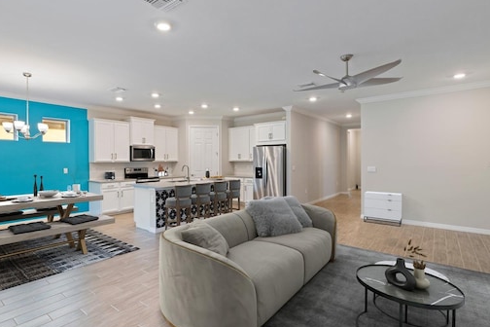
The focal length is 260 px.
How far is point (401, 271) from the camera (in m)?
2.170
